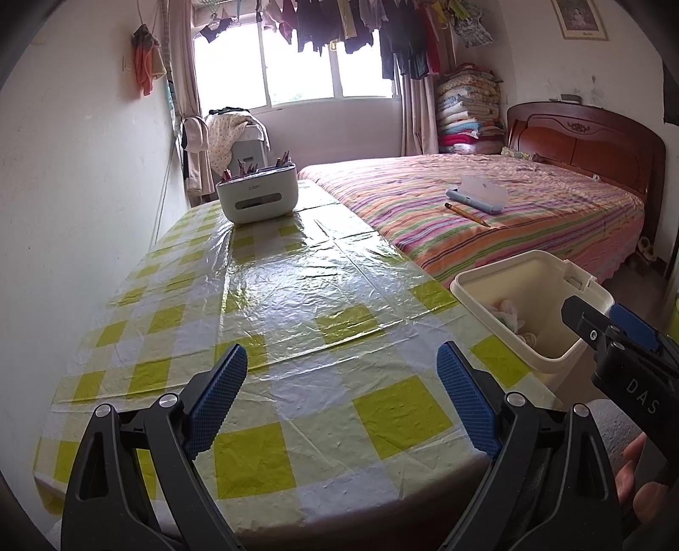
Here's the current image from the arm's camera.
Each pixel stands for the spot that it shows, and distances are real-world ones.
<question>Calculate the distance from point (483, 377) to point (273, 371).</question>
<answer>Roughly 180 millimeters.</answer>
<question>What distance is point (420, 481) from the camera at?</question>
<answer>Roughly 119 millimeters.</answer>
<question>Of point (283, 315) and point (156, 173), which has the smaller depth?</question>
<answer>Point (283, 315).</answer>
